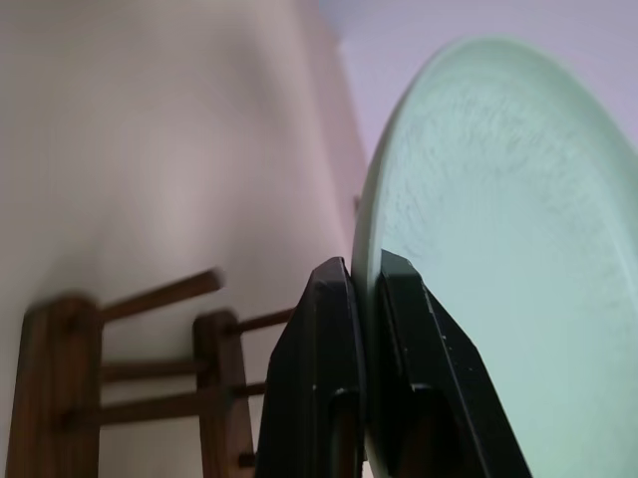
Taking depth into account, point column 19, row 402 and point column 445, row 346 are 0.167 meters apart.
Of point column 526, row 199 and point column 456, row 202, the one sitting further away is point column 526, row 199.
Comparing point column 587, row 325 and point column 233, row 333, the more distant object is point column 233, row 333.
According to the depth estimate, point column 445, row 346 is 0.064 meters from the camera.
